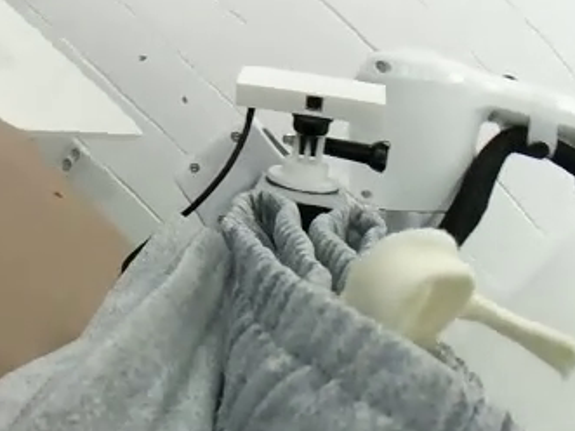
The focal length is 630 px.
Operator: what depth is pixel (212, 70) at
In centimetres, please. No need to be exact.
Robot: Approximately 173 cm.
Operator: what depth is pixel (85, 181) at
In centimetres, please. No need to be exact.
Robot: Approximately 178 cm.
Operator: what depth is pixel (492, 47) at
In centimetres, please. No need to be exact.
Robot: Approximately 175 cm.
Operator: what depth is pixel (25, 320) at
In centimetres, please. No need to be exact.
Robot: Approximately 49 cm.
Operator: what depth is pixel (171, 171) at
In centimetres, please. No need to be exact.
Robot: Approximately 176 cm.
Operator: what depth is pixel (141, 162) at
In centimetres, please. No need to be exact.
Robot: Approximately 175 cm.
